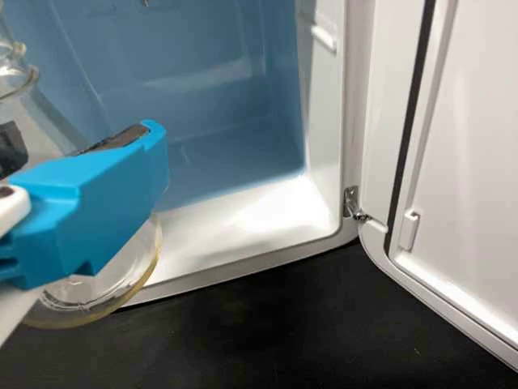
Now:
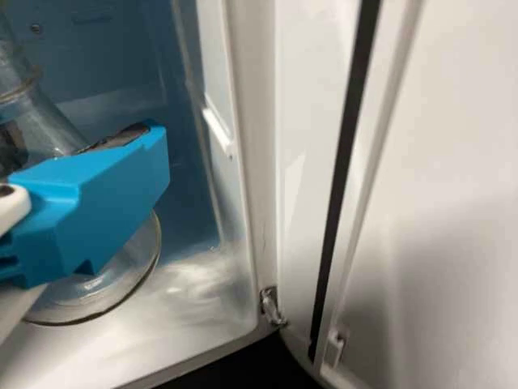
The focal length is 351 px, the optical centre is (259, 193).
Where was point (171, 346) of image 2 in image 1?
[282, 241]
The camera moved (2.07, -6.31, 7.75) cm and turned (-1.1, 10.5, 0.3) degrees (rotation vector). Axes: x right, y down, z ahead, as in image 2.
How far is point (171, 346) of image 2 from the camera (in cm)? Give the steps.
Same point in image 1: (282, 241)
Lens distortion: small
With the camera's turn undone = (282, 241) rotated by (1.1, -10.5, -0.3) degrees = (218, 234)
Disparity in y = 234 - 346 = -112 px
Pixels from centre = 234 - 193 = 41 px
Depth = (focal length · move down - pixels from centre · move ahead) / disparity = (351 · (-6.31) - 41 · 7.75) / (-112) = (-2214.81 - 317.75) / (-112) = -2532.56 / (-112) = 22.6 cm
